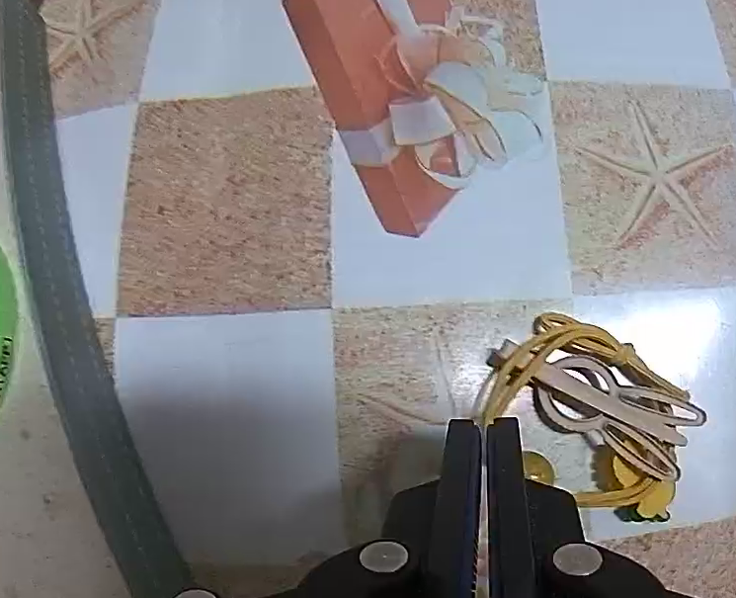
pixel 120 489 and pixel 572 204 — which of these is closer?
pixel 120 489

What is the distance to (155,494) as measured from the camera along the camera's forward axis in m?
0.154

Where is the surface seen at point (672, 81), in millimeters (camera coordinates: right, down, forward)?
(94, -70, 167)

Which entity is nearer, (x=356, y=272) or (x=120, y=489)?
(x=120, y=489)

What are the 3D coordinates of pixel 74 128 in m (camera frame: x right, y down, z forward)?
(-0.098, -0.053, 0.178)

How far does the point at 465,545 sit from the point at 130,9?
0.647ft

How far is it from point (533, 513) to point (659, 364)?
0.083 m

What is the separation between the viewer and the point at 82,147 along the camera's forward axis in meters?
0.176

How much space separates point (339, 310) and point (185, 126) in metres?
0.075

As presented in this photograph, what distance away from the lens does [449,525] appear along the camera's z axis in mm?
86

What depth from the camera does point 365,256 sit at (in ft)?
0.534

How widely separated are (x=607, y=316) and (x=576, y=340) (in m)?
0.012

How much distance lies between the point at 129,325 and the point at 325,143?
0.075 meters

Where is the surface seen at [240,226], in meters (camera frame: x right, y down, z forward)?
(-0.036, -0.020, 0.167)

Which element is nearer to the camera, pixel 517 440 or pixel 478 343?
pixel 517 440

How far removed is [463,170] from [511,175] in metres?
0.013

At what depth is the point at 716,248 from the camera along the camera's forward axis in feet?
0.510

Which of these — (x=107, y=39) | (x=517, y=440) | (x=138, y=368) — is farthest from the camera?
(x=107, y=39)

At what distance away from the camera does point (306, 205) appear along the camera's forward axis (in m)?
0.167

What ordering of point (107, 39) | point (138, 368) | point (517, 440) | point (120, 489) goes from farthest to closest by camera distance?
point (107, 39), point (138, 368), point (120, 489), point (517, 440)

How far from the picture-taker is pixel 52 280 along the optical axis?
0.151 meters

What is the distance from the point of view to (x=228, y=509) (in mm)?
152

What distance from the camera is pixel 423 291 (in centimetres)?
16.0
